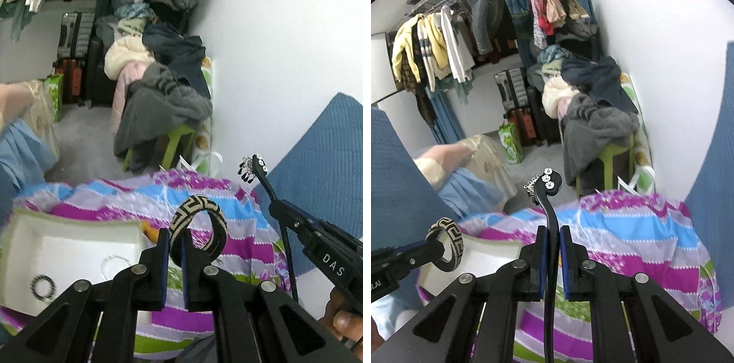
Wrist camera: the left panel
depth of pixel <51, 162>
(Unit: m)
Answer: 0.550 m
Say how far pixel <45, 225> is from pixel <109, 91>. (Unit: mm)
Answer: 1358 mm
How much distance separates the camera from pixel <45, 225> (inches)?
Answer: 10.8 in
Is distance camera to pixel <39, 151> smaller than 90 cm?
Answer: yes
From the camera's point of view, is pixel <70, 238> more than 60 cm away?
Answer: no
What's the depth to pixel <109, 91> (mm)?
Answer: 1308 mm
